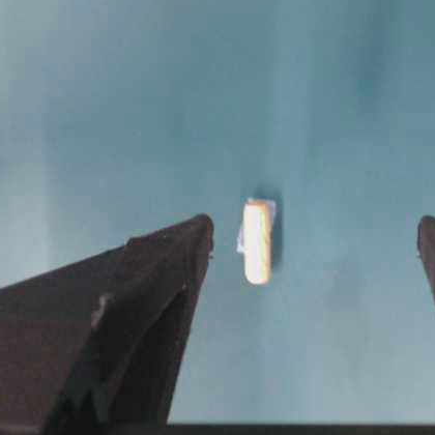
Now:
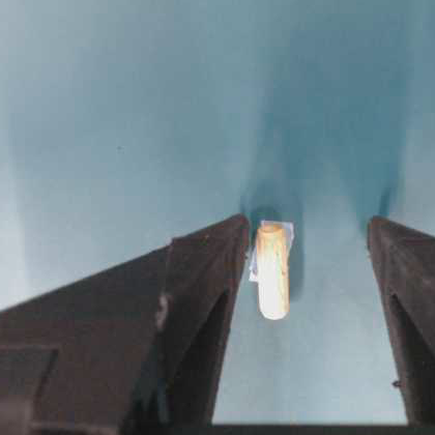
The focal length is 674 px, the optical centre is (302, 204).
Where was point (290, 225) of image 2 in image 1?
[272, 202]
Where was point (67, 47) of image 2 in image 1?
[102, 52]
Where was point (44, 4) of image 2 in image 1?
[85, 18]
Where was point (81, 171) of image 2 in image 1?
[105, 153]
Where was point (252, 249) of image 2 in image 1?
[239, 223]
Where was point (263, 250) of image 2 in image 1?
[249, 221]
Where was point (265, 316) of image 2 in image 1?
[250, 281]
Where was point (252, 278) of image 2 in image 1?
[239, 248]
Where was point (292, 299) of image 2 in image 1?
[272, 268]
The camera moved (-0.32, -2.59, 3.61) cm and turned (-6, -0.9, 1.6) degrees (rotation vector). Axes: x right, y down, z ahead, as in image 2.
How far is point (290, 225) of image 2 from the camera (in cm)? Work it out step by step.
Same point in image 1: (272, 202)
Lens distortion: small
Corrected for the turn = (272, 202) rotated by (6, 0.9, -1.6) degrees = (281, 132)
Disparity in y = 132 - 225 = -93 px
Pixels from centre = 132 - 204 = -72 px
Depth = (focal length * move down - pixels from centre * move ahead) / disparity = (674 * (-2.59) - (-72) * 3.61) / (-93) = (-1745.66 - (-259.92)) / (-93) = -1485.74 / (-93) = 16.0 cm
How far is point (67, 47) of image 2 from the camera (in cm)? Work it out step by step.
Same point in image 1: (102, 52)
Lens distortion: small
Corrected for the turn = (102, 52) rotated by (6, 0.9, -1.6) degrees = (103, -18)
Disparity in y = -18 - 47 = -65 px
Pixels from centre = -18 - 204 = -222 px
Depth = (focal length * move down - pixels from centre * move ahead) / disparity = (674 * (-2.59) - (-222) * 3.61) / (-65) = (-1745.66 - (-801.42)) / (-65) = -944.24 / (-65) = 14.5 cm
